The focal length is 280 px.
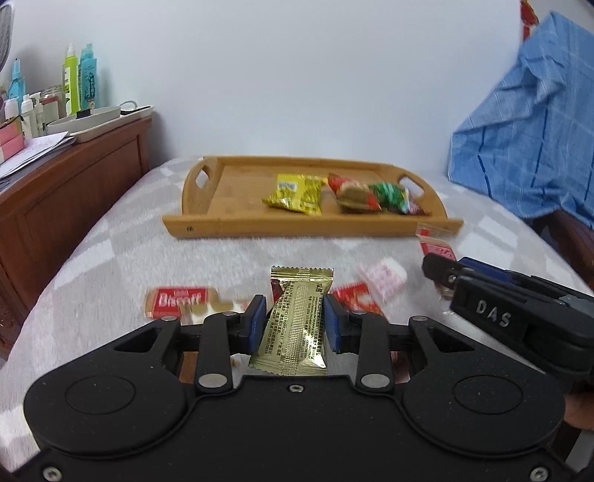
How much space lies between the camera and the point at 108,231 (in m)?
0.33

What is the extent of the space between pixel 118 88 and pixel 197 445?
80.3 centimetres

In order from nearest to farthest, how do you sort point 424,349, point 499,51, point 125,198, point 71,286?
point 424,349
point 71,286
point 125,198
point 499,51

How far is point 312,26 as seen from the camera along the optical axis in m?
0.52

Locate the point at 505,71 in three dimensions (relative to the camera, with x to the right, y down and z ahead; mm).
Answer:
(630, -491, 545)

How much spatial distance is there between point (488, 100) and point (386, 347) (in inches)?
33.60

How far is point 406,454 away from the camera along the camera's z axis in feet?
0.12

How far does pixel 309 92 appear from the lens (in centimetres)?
60.7

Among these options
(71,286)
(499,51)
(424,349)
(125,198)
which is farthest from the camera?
(499,51)

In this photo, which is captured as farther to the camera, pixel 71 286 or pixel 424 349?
pixel 71 286

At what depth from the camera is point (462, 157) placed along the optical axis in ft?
2.17

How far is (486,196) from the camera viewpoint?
581 millimetres

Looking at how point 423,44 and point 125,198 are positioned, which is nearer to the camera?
point 125,198

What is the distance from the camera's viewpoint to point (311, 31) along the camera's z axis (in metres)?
0.52

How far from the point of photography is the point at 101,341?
0.591 ft

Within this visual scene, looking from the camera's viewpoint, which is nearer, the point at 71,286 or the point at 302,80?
the point at 71,286

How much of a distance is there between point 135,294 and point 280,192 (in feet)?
0.72

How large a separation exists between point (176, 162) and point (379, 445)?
0.65 meters

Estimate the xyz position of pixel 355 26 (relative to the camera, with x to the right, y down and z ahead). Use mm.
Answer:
(142, -498, 516)

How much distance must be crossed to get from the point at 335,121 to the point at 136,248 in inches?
21.62

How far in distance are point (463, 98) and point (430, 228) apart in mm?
555

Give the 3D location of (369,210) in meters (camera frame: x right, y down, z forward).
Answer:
(0.094, -0.031, 0.347)

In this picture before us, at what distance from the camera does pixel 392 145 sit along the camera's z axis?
686 mm
